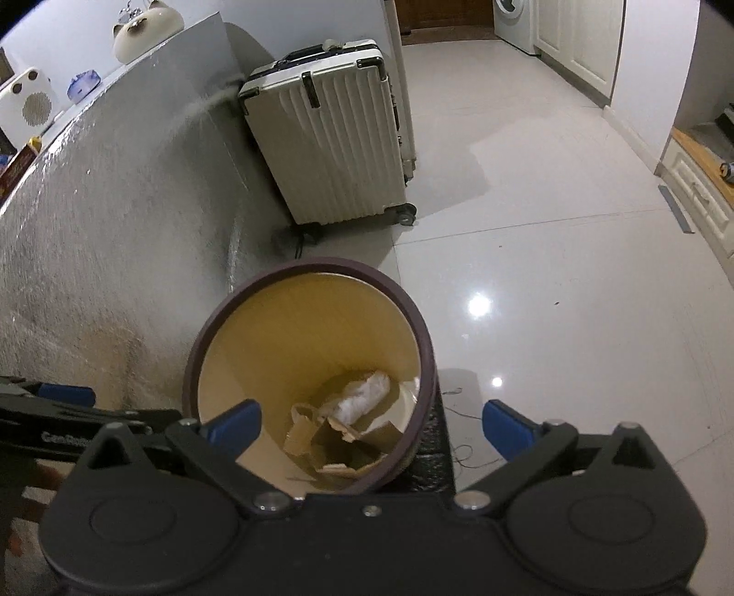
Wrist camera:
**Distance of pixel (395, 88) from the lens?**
Pixel (395, 88) has a depth from the camera of 80.2 cm.

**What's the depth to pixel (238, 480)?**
Looking through the camera, pixel (238, 480) is about 6.1 cm away.

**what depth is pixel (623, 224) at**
Along the camera's viewing axis, pixel (623, 224) is 88.1 cm out.

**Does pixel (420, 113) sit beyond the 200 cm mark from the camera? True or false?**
False

